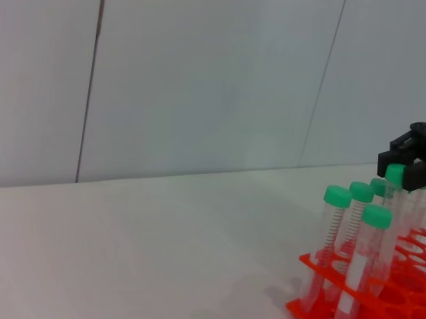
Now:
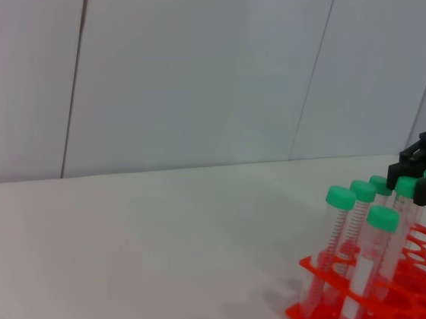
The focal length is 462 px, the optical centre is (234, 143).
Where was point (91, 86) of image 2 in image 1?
[105, 90]
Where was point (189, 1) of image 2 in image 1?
[199, 11]
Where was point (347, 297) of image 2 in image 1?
[343, 291]
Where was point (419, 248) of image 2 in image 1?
[421, 251]
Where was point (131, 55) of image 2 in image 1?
[144, 62]
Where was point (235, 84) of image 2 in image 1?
[244, 90]
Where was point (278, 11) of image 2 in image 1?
[286, 20]
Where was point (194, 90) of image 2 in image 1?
[204, 96]
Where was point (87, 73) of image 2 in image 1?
[101, 78]
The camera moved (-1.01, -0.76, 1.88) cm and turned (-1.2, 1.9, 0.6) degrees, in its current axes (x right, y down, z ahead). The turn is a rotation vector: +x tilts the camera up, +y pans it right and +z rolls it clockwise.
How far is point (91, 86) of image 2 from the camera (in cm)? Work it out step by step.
Match in image 1: (105, 90)
Lens distortion: small
With the camera's turn undone = (105, 90) rotated by (1.2, -1.9, -0.6) degrees = (87, 81)
Disparity in y = 81 − 86 = -5 px, too small to triangulate
Depth by eye ≈ 52.0 cm
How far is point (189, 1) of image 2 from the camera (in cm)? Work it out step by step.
Match in image 1: (199, 11)
Lens distortion: small
With the camera's turn undone = (199, 11) rotated by (1.2, -1.9, -0.6) degrees = (182, 0)
Disparity in x = 182 − 189 = -7 px, too small to triangulate
Depth by eye ≈ 55.4 cm
